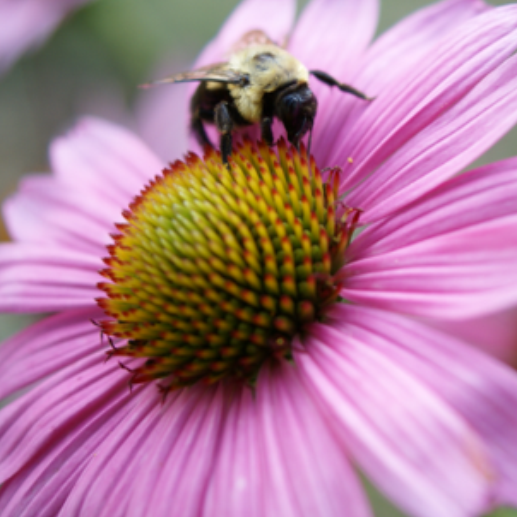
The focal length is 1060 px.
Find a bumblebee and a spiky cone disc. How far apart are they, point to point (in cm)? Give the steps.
Bumblebee: at (254, 93), depth: about 11.9 cm
Spiky cone disc: at (223, 264), depth: about 10.9 cm
Gap in the image plane: about 1.9 cm
Depth gap = 11.9 - 10.9 = 1.0 cm
Total distance = sqrt(gap in the image plane^2 + depth gap^2) = sqrt(1.9^2 + 1.0^2) = 2.1 cm
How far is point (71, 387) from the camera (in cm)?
11.3
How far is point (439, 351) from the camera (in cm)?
9.2
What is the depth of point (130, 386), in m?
0.110
